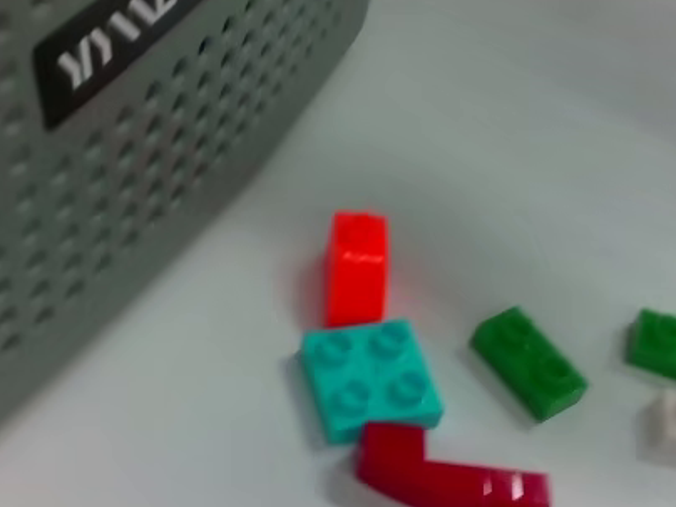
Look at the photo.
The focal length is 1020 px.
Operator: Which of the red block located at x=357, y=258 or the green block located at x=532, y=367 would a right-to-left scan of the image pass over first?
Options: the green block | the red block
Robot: the green block
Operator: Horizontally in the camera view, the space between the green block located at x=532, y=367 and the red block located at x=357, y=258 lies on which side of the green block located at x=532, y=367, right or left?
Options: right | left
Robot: left
